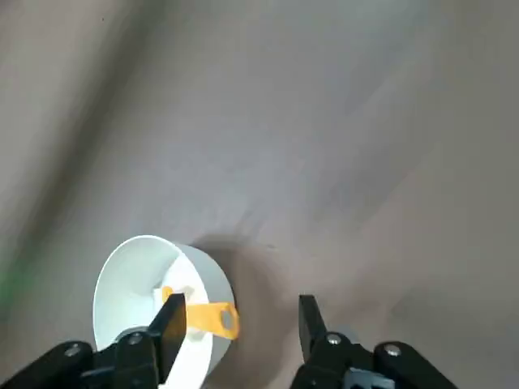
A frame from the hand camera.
(1) Robot, how far up or down in your own frame do you need to shift to line up with the oil brush? Use a full sentence.
Solution: In the gripper's frame, the oil brush sits relative to its pointing line, up or down, at 22 mm down.
(2) How far must you still advance to be level with the oil brush? Use a full sentence.
Solution: Along where the gripper points, the separation between its tips and the oil brush is 33 mm.
(3) I need to line up with the oil brush. How far sideways? Use a full sentence.
Solution: The lateral move that lines the hand up with the oil brush is 27 mm to the left.
